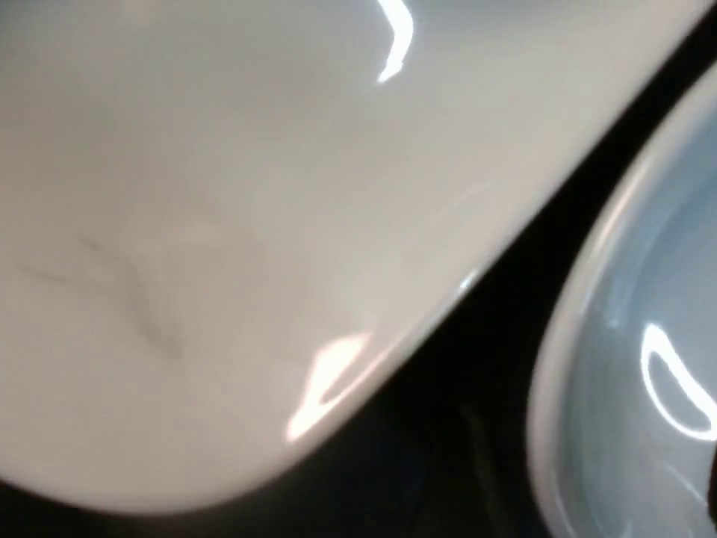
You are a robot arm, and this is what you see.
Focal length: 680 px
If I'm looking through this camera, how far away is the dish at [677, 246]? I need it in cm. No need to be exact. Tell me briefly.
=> The depth of the dish at [677, 246] is 13 cm.
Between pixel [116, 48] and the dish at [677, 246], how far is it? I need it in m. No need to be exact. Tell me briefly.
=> The distance of the dish at [677, 246] from pixel [116, 48] is about 0.10 m.
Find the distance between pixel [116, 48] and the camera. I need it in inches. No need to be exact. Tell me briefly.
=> The camera sees pixel [116, 48] at a depth of 4 in.
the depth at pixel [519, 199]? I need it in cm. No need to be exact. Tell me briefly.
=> Looking through the camera, pixel [519, 199] is about 11 cm away.
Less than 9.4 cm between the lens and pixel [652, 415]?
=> Nope
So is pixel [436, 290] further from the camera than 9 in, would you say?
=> Nope
